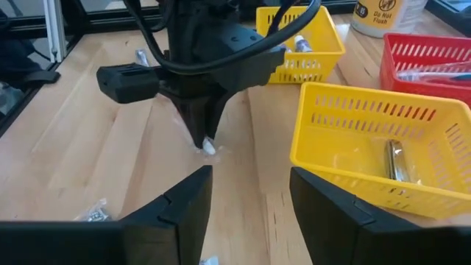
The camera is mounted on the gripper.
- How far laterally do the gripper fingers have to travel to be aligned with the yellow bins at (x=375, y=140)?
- 149 mm to the right.
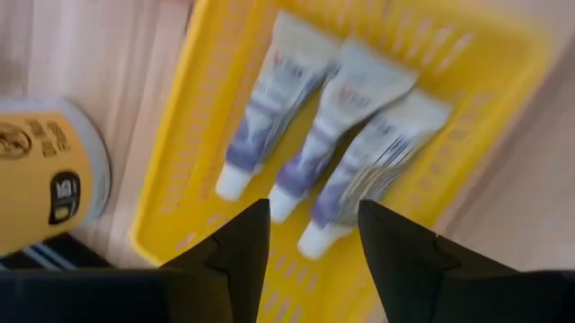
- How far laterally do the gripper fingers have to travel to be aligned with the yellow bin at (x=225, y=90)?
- 42 mm to the left.
